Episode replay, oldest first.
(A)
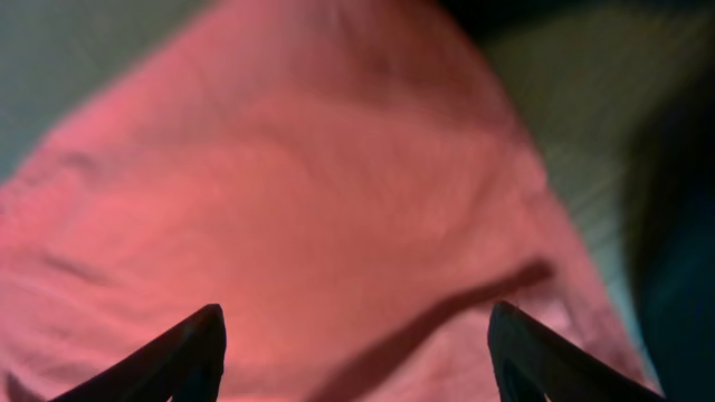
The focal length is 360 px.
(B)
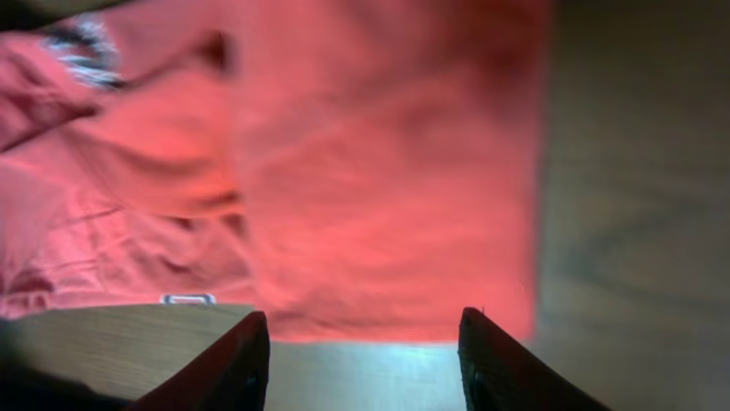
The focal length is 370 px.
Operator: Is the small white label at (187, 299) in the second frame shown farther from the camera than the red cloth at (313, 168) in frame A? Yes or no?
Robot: Yes.
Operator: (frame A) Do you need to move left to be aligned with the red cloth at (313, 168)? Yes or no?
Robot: Yes.
